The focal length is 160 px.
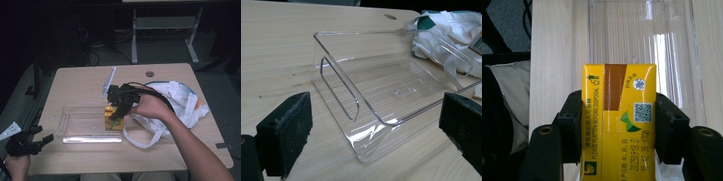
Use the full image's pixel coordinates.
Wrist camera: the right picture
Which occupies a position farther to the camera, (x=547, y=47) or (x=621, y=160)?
(x=547, y=47)

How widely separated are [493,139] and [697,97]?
1.343ft

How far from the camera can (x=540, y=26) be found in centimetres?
31.5

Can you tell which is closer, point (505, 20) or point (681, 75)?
point (681, 75)

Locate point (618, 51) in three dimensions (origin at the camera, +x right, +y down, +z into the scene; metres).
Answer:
(0.030, -0.073, 0.311)

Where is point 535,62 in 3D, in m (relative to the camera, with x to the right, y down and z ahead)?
(-0.124, -0.051, 0.303)

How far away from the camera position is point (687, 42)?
31.7cm

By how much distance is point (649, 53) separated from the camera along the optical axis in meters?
0.31

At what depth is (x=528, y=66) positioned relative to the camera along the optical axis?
399 mm

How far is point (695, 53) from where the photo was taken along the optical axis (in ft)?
1.03

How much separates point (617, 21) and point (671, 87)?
16.4cm

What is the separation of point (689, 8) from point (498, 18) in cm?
108.5

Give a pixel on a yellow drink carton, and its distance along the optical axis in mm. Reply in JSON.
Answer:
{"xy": [619, 121], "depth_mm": 74}

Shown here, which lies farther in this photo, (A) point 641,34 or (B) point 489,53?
(B) point 489,53

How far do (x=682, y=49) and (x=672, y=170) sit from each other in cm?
21.5

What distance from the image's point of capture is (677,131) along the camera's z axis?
0.210ft

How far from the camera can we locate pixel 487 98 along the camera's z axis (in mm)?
348

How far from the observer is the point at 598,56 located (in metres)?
0.31
